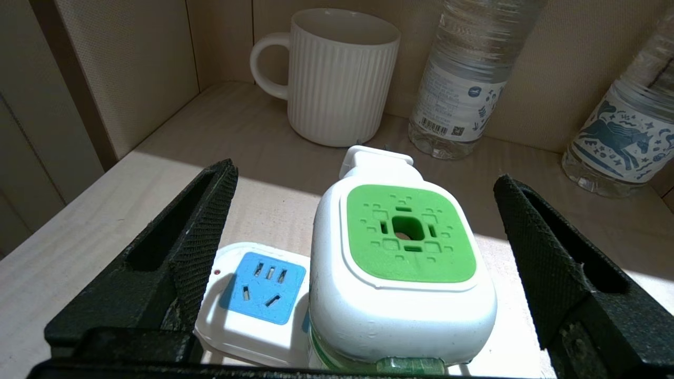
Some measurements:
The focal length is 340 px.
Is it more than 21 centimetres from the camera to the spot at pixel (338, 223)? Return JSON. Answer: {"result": false}
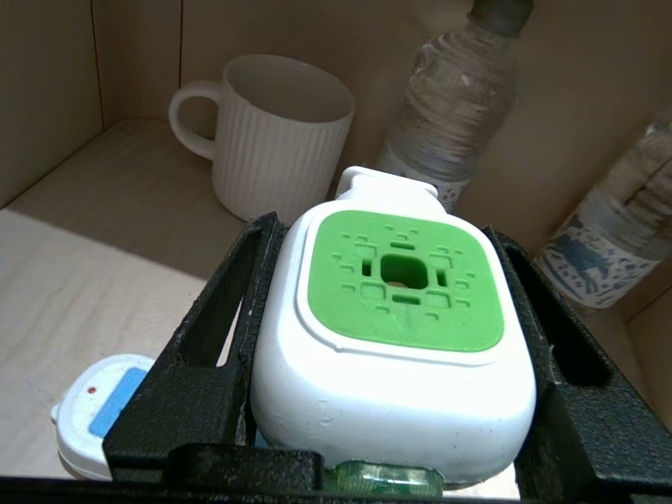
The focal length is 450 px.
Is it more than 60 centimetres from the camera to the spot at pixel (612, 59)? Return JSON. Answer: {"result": false}
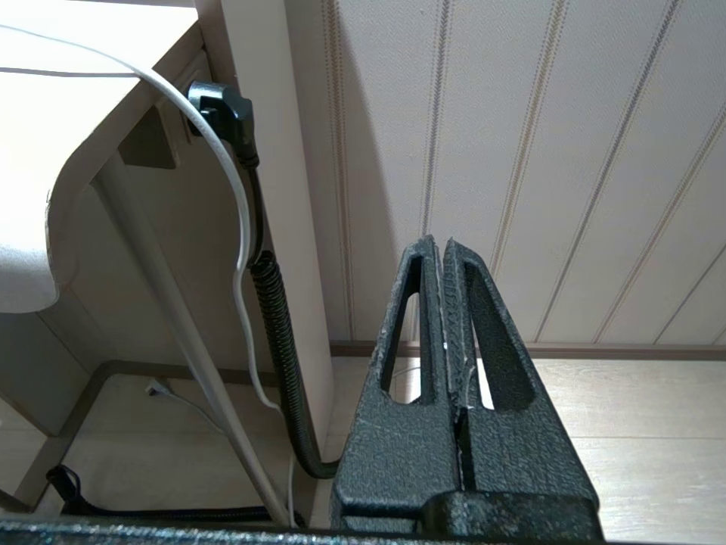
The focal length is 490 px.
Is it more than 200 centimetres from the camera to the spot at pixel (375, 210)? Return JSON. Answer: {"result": false}
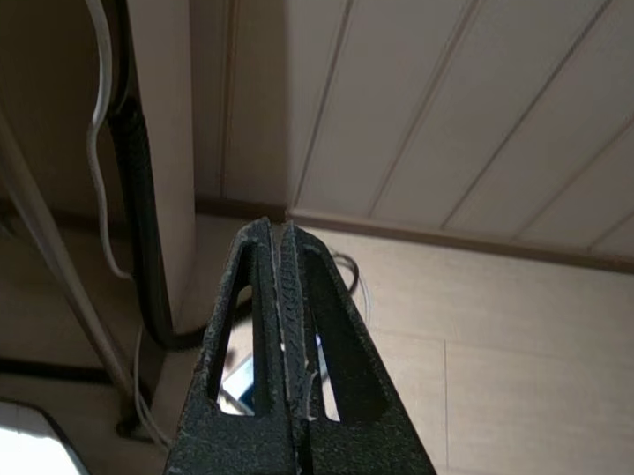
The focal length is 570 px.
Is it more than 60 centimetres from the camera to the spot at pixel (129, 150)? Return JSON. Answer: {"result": false}
